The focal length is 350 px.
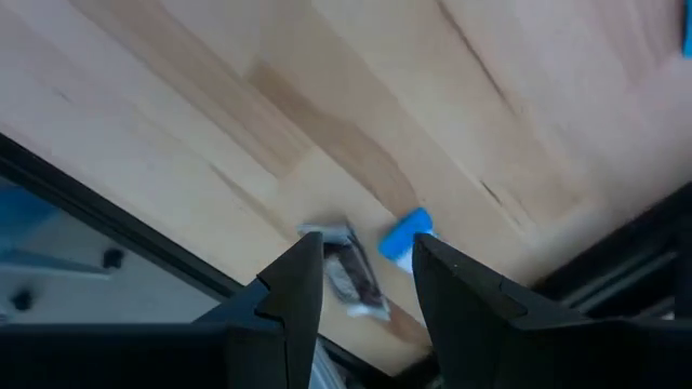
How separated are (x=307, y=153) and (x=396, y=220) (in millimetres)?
64

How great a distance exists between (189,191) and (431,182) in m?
0.127

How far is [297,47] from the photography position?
152mm

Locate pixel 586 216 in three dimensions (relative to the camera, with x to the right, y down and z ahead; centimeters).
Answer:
(14.6, 1.5, 21.0)

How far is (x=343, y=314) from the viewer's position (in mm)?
233

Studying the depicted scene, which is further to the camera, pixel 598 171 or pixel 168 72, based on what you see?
pixel 598 171

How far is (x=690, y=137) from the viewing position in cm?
18.9

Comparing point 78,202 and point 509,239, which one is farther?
point 509,239

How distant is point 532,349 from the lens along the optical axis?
2.01 inches

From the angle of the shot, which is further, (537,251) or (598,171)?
(537,251)

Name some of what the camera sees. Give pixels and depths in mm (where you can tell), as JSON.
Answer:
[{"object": "blue bar", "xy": [406, 235]}, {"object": "dark bar", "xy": [351, 276], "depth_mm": 205}]

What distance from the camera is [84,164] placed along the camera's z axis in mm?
170

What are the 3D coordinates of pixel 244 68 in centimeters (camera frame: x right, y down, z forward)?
(-4.4, -5.5, 15.5)

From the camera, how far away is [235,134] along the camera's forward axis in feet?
0.554

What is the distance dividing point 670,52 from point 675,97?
25 millimetres

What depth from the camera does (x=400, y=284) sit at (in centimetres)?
22.4

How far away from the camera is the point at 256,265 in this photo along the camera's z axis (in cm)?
20.8

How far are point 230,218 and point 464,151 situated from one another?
12.9cm
